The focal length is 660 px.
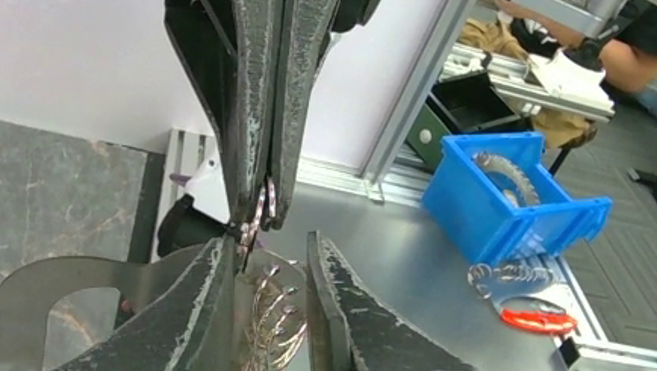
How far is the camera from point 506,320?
836mm

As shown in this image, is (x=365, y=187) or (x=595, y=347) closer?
(x=595, y=347)

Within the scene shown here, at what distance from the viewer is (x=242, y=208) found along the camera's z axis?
15.0 centimetres

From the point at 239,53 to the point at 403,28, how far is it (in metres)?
0.710

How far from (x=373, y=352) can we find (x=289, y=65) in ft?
0.268

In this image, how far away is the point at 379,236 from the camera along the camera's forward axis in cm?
87.7

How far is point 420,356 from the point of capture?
8.4cm

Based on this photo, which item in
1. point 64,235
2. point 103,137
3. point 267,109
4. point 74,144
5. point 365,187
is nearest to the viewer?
point 267,109

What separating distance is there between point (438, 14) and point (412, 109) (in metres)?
0.135

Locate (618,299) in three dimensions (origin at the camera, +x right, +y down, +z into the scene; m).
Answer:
(1.032, 0.406, 2.436)

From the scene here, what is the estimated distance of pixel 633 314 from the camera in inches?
93.98

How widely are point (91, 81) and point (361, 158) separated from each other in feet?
1.282

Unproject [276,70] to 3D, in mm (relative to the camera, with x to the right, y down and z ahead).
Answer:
(-12, -27, 150)

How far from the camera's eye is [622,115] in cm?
392.5

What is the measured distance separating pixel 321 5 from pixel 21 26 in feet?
2.433

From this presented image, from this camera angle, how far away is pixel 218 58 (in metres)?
0.181

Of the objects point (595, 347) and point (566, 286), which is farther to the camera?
point (566, 286)

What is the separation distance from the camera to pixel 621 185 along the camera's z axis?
3179mm

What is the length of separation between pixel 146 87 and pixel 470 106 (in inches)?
22.49

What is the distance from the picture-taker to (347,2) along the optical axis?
0.665 ft

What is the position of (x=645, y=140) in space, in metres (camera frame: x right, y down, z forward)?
(1.747, -0.255, 3.749)

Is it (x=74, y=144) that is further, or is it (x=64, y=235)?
(x=74, y=144)

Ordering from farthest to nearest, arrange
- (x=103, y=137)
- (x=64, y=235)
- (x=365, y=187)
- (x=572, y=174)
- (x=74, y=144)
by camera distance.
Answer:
(x=572, y=174) → (x=365, y=187) → (x=103, y=137) → (x=74, y=144) → (x=64, y=235)
